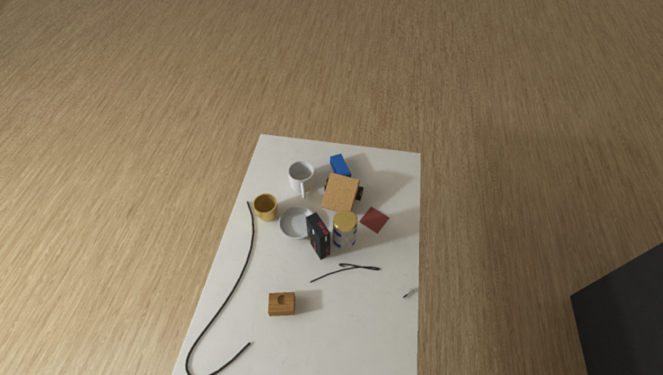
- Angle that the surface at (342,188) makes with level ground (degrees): 28
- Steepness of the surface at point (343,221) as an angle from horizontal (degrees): 0
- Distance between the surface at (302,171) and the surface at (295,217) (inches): 6.6
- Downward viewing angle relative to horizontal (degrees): 55
